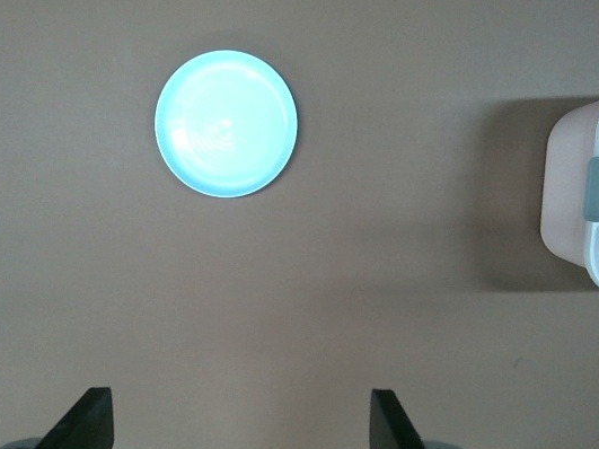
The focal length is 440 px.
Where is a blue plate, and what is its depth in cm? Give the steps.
Location: (226, 124)
Edge pixels: (226, 50), (226, 196)
Span in pixels = 196 - 50 = 146 px
Physical span ≈ 18.6 cm
Distance = focal length × physical span / span in pixels = 440 × 18.6 / 146 = 56.1 cm
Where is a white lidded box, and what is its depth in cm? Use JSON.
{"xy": [581, 199], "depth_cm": 48.0}
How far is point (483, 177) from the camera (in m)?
0.580
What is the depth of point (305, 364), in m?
0.633
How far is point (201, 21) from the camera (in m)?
0.560
